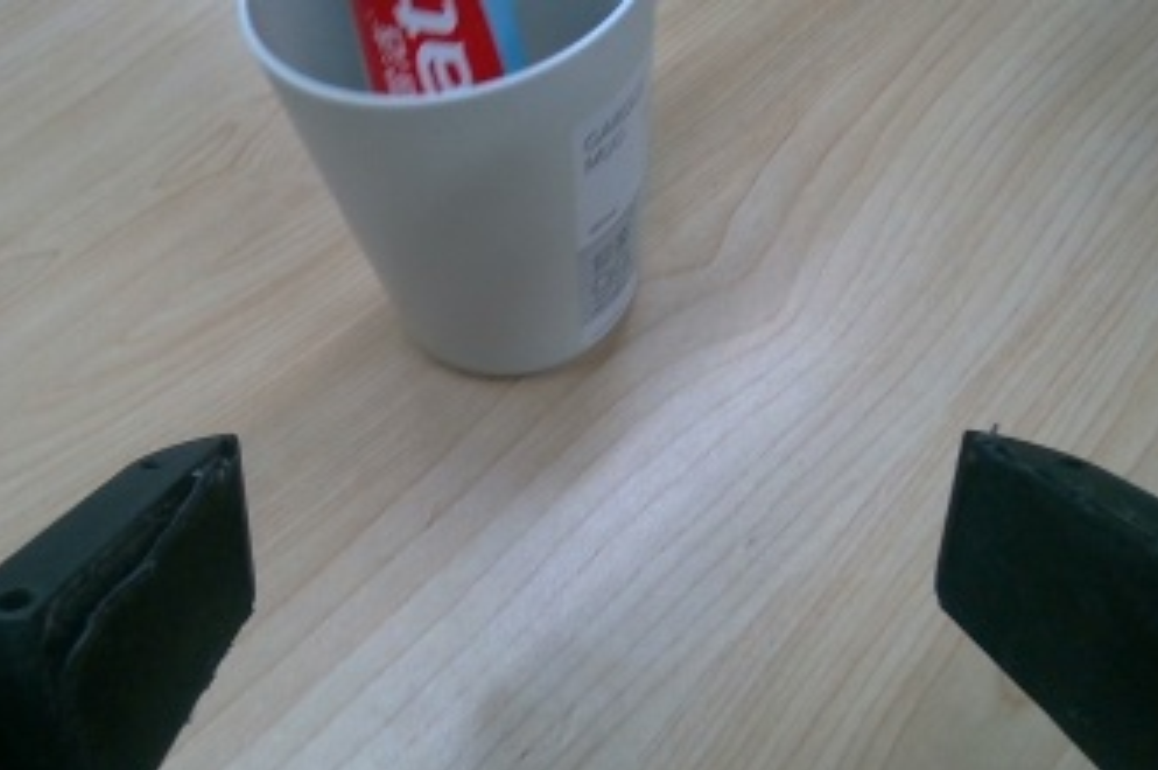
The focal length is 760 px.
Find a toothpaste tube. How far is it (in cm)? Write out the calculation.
Pixel: (442, 43)
Endpoints: (362, 47), (519, 47)
Apparent span = 519 − 362 = 157 px
Actual span ≈ 2.9 cm
Distance = focal length × actual span ÷ apparent span = 760 × 2.9 ÷ 157 = 14.0 cm
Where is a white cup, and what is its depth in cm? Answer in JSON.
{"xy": [481, 176], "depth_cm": 13.1}
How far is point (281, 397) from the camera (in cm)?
21.3
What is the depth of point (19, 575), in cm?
6.2
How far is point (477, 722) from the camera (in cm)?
16.9
